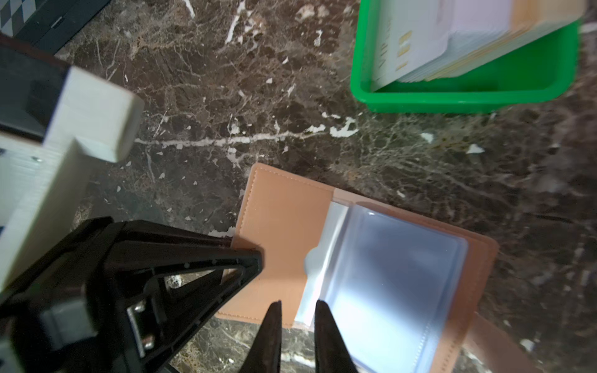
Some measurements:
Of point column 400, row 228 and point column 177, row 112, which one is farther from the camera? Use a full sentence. Between point column 177, row 112 and point column 400, row 228, the one lying at greater depth is point column 177, row 112.
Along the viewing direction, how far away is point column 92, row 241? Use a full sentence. Point column 92, row 241 sits 10.7 cm from the camera.
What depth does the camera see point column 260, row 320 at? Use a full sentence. From the viewpoint of this photo, point column 260, row 320 is 15.5 cm away.
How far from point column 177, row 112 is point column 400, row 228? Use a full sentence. The 3D distance between point column 400, row 228 and point column 177, row 112 comes to 23.2 cm.
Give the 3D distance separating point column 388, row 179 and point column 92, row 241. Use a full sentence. Point column 388, row 179 and point column 92, row 241 are 17.9 cm apart.
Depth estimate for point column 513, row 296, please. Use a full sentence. The camera's distance to point column 513, row 296 comes out to 12.5 cm.
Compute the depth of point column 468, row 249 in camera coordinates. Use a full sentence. In this image, the depth of point column 468, row 249 is roughly 12.5 cm.
